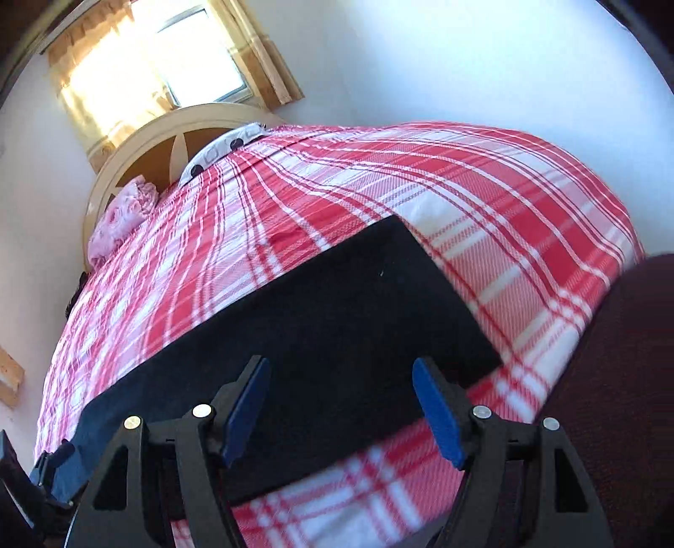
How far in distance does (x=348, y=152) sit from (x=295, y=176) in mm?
113

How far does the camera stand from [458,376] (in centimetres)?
13.1

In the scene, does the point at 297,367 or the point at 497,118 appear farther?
the point at 497,118

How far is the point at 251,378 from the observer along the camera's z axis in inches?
3.70

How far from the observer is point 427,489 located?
103 millimetres

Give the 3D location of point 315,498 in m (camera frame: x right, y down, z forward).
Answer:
(-0.015, 0.122, 0.115)

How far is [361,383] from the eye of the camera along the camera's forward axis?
140 mm

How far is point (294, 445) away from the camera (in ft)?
0.428

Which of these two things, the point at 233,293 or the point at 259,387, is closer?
the point at 259,387

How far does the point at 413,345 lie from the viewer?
0.471 feet

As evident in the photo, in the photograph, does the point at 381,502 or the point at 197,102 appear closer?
the point at 381,502

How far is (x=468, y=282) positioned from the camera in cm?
15.7

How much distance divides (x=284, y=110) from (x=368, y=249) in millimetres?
1885

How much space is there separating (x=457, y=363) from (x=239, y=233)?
33.1 centimetres

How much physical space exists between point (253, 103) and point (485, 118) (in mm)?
1490

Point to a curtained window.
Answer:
(177, 51)

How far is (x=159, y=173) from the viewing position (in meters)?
1.338

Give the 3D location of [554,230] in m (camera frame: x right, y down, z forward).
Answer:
(0.181, -0.050, 0.158)
